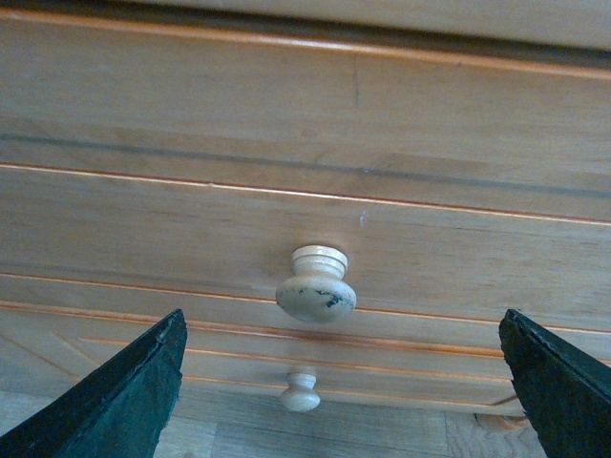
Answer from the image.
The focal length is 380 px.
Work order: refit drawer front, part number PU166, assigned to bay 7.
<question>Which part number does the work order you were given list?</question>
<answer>The work order lists part number PU166.</answer>
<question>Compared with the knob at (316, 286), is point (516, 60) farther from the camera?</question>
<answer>no</answer>
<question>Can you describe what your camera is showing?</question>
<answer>I'm looking down at the front of wooden furniture with pale round knobs, with a wooden floor below and two dark textured gripper fingers at the lower corners.</answer>
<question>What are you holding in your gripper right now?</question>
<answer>Nothing, it's empty.</answer>
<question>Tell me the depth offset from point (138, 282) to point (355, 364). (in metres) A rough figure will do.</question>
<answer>0.07m</answer>
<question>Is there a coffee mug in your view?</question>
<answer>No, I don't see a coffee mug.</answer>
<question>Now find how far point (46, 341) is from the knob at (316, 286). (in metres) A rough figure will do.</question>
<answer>0.21m</answer>
